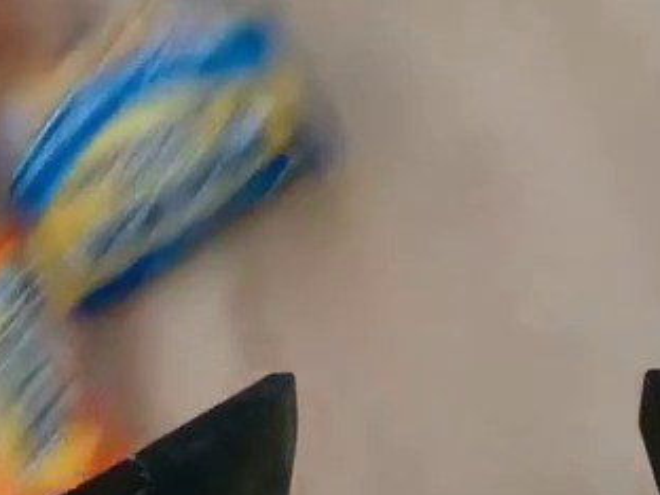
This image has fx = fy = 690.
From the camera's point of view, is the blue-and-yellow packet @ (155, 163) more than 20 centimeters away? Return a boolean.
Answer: True
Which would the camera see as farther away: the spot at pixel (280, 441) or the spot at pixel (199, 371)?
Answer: spot at pixel (199, 371)
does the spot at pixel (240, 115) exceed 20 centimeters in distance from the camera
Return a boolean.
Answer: True
